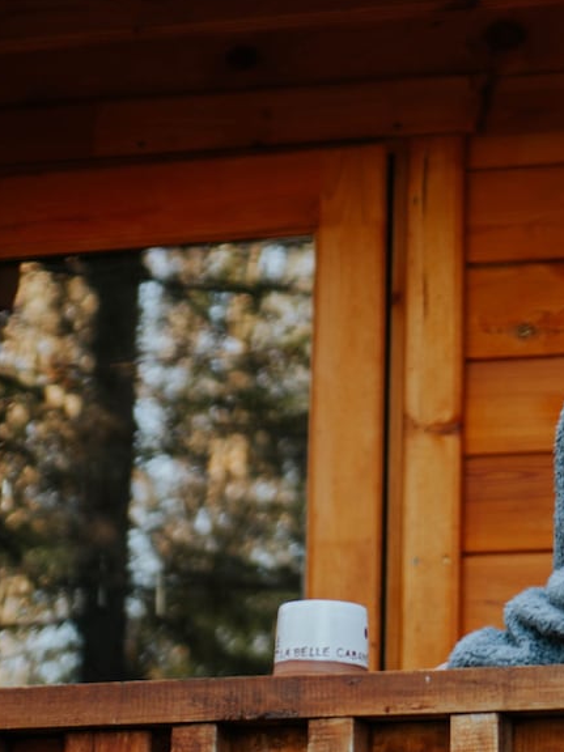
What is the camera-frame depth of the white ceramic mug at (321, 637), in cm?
280.3
